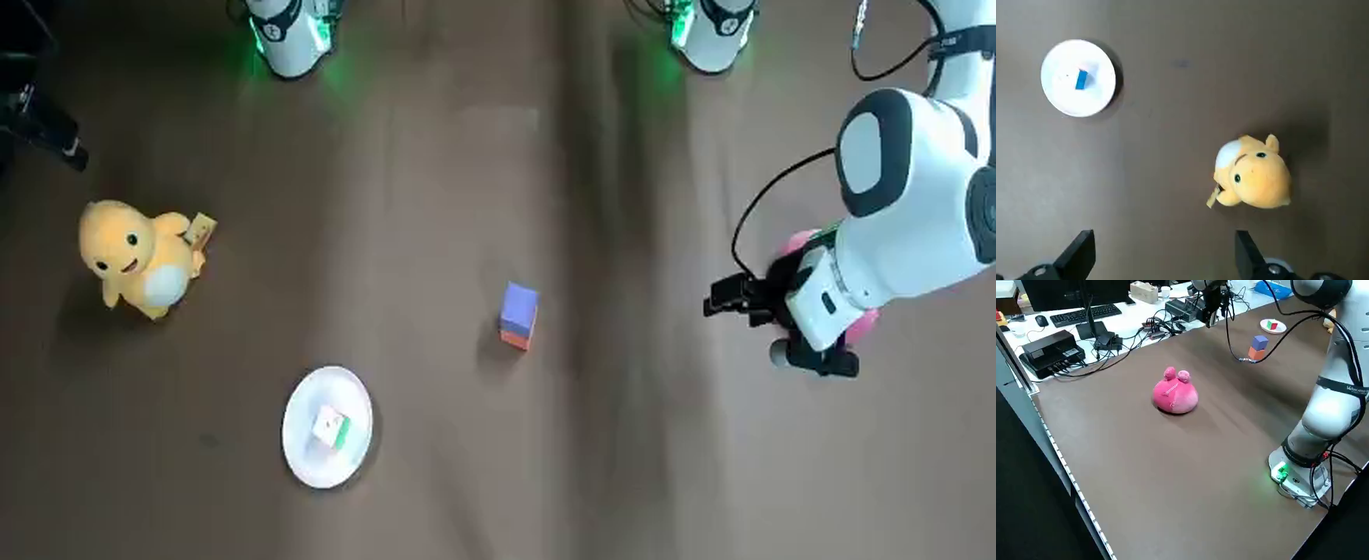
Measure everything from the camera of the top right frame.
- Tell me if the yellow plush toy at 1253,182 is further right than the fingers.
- yes
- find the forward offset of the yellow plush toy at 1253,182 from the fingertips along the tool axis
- About 26.1 centimeters.
